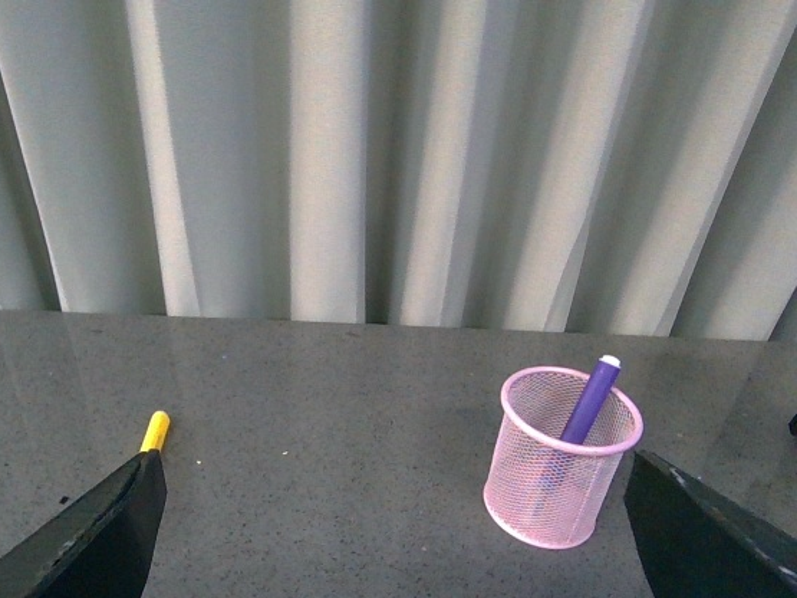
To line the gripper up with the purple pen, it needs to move 17cm to the right.
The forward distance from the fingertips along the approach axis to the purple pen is 25cm.
